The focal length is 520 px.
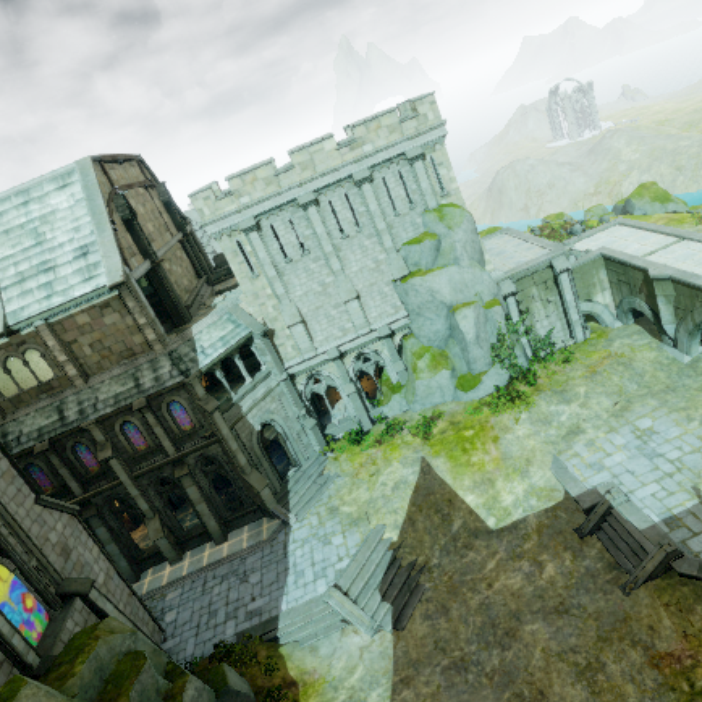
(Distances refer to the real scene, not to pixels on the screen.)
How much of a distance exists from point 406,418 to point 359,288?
27.0 feet

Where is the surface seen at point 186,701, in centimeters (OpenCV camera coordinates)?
(-503, 1072, 1714)

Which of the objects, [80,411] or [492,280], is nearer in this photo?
[80,411]

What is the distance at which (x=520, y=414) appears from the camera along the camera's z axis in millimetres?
27013

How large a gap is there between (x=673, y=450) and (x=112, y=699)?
888 inches

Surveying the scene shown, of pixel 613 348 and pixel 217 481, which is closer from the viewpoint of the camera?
pixel 613 348

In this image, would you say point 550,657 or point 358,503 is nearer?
point 550,657

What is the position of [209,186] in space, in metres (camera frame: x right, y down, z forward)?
(-7.25, -8.54, 26.35)

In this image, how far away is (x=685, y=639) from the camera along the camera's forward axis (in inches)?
668

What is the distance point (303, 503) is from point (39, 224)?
19.8 m

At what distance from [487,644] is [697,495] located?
985 cm

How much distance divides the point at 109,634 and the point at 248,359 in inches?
737

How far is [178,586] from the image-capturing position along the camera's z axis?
27894 mm

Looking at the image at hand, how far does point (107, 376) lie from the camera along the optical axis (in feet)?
87.5

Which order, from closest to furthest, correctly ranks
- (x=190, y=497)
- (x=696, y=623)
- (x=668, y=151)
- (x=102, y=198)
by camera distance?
(x=696, y=623) → (x=102, y=198) → (x=190, y=497) → (x=668, y=151)

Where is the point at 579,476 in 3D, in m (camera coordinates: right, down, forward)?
(10.24, 5.49, 23.21)

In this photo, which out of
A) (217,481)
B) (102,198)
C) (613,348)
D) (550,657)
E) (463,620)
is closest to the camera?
(550,657)

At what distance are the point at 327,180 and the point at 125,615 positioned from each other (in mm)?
21562

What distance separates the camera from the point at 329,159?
26.6m

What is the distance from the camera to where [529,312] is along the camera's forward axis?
30942 millimetres

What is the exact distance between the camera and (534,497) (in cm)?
2363

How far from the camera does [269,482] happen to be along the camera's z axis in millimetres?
29745

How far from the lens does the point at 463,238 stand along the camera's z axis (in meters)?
28.1
